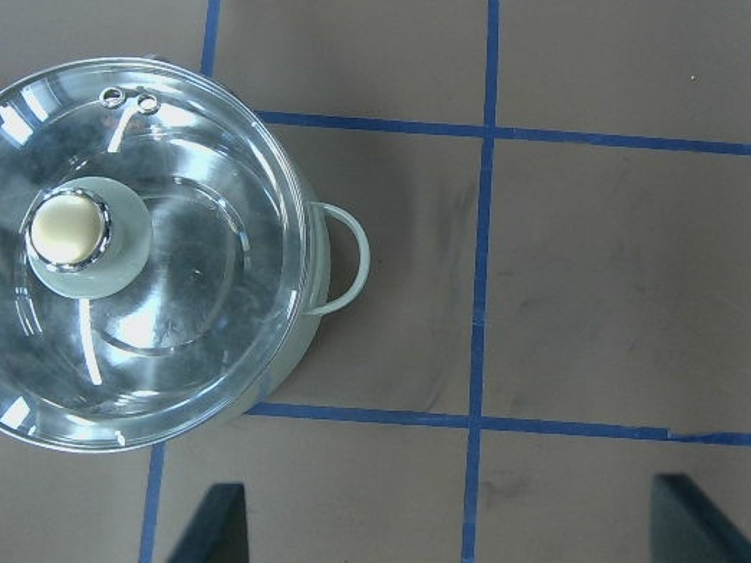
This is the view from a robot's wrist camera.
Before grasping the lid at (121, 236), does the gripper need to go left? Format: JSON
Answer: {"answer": true}
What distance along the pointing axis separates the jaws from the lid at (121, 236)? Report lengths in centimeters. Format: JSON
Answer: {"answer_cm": 20.8}
